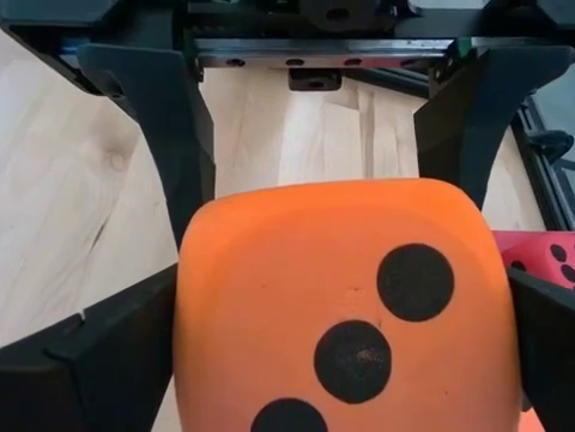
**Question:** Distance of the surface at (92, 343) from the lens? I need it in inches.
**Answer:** 2.6

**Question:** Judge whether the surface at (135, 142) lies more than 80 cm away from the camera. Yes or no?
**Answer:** no

